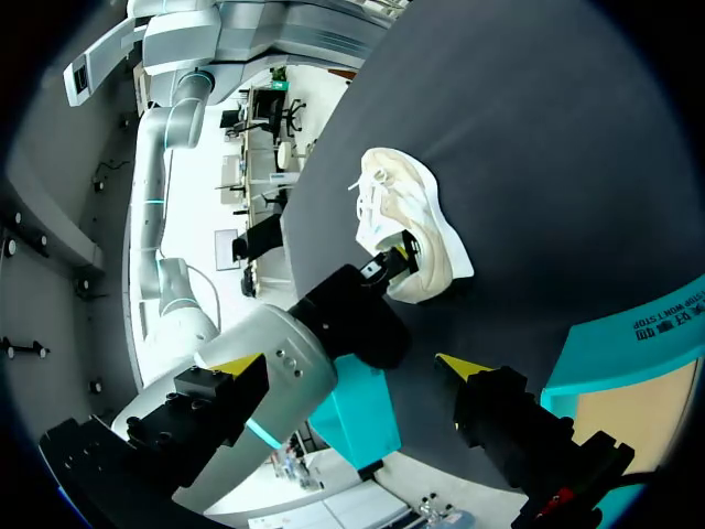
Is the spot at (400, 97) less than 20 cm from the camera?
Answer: No.
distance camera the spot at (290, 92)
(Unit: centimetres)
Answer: 345.0 cm.
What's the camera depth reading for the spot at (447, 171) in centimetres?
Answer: 30.8 cm.
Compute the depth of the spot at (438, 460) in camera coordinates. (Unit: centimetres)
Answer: 36.0 cm.
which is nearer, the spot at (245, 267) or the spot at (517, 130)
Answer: The spot at (517, 130).
